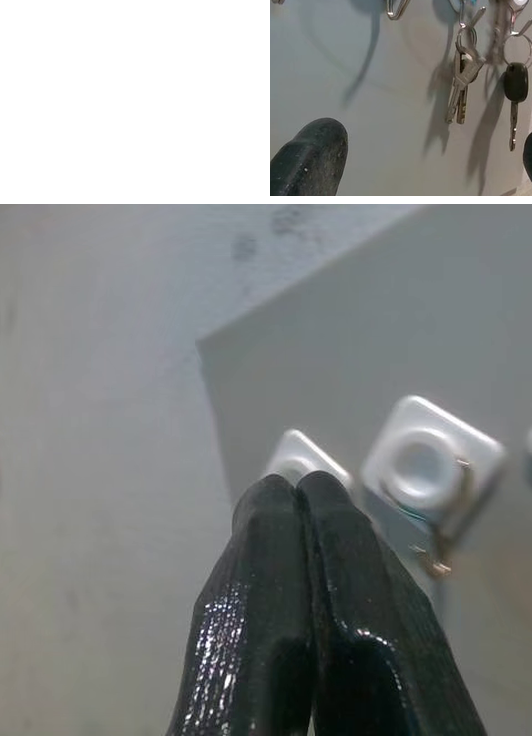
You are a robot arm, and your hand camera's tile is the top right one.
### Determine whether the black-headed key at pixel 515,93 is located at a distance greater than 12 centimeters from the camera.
Yes

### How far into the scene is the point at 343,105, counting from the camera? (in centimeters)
16.9 centimeters

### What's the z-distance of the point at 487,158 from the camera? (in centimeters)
26.1 centimeters

